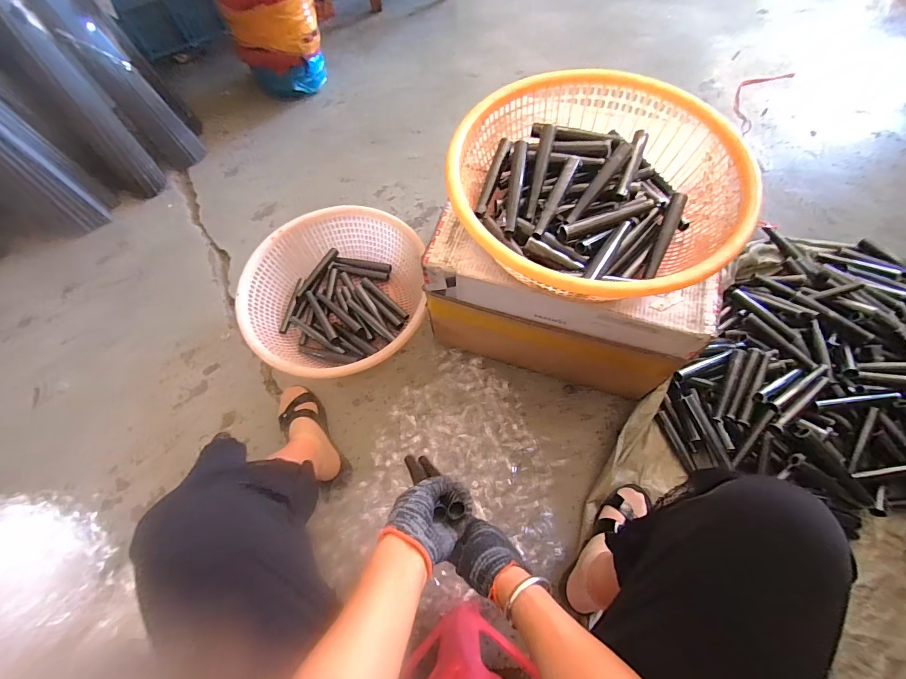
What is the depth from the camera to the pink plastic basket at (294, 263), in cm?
86.5
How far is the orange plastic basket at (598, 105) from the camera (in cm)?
57.5
